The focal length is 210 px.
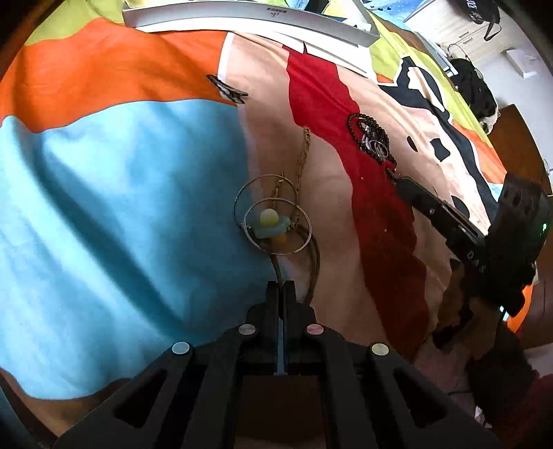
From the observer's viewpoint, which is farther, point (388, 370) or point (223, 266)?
point (223, 266)

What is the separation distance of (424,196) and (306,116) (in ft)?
0.498

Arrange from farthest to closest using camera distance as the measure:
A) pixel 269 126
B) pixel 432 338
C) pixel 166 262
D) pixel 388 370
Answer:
pixel 432 338, pixel 269 126, pixel 166 262, pixel 388 370

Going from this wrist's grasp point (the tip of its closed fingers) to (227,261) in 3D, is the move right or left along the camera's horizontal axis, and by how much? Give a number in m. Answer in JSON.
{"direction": "left", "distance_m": 0.031}

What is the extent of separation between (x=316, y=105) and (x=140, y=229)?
0.751 feet

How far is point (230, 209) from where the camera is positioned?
5.39 inches

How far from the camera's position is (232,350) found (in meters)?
0.065

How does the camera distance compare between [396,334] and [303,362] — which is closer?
[303,362]

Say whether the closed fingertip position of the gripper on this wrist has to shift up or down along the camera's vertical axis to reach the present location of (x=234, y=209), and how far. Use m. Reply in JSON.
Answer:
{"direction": "up", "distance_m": 0.050}

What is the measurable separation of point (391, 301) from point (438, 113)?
1.595 ft

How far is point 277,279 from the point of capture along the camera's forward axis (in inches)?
5.41

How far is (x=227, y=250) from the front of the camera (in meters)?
0.130

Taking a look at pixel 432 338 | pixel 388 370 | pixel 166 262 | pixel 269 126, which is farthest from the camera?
pixel 432 338

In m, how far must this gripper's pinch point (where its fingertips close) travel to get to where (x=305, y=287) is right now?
0.023

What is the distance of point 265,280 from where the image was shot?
0.135m

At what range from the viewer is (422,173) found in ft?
0.823

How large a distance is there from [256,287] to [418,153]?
0.316 m

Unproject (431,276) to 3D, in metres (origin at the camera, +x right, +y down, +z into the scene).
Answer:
(0.204, 0.058, 0.224)

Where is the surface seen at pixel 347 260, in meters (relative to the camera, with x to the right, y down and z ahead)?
(0.058, 0.023, 0.170)

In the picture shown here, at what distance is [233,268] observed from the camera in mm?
129

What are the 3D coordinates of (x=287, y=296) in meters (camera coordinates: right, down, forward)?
(0.005, 0.032, 0.104)

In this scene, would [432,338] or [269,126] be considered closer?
[269,126]

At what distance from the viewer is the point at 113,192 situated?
102 mm

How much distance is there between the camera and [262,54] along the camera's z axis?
0.183 meters

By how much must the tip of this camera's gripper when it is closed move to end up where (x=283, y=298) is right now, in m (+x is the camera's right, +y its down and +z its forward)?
(0.003, -0.001, -0.025)

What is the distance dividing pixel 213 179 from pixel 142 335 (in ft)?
0.361
